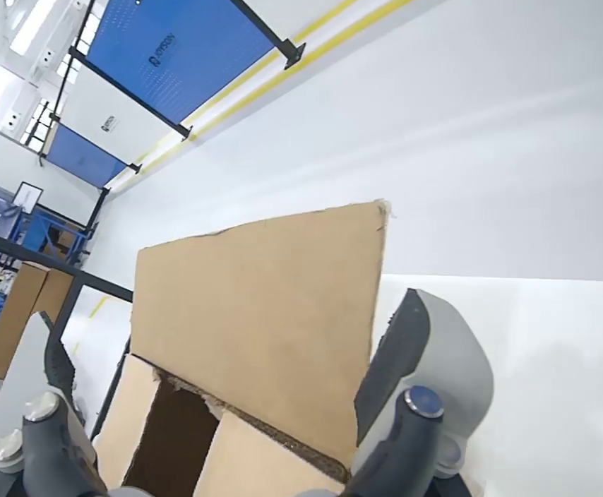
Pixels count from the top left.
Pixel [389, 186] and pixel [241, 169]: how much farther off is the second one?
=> approx. 84 cm
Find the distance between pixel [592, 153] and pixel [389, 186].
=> approx. 52 cm
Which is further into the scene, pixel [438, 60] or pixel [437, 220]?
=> pixel [438, 60]
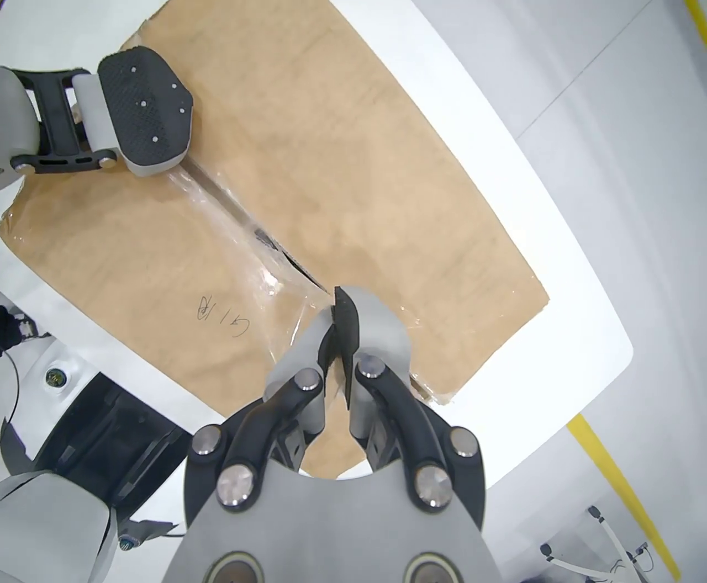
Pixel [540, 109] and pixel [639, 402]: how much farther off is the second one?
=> approx. 36 cm
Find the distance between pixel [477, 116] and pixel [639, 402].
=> approx. 172 cm
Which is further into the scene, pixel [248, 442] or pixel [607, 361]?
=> pixel [607, 361]
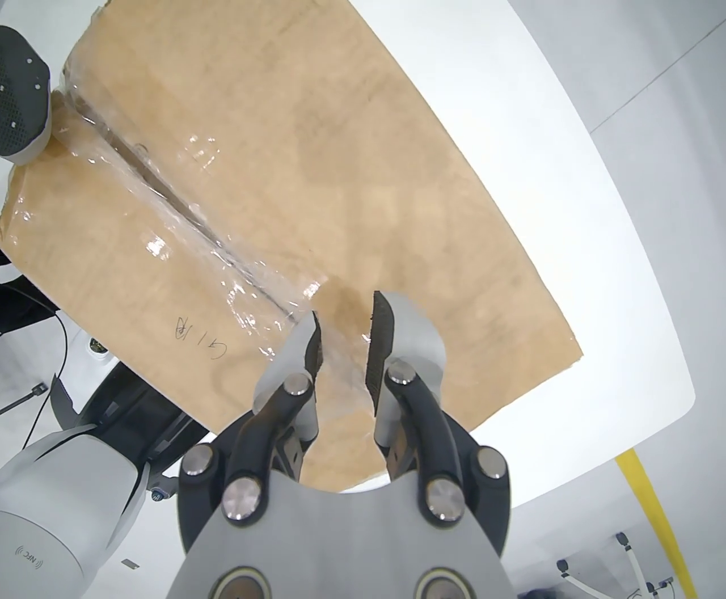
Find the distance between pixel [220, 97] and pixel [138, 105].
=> approx. 4 cm
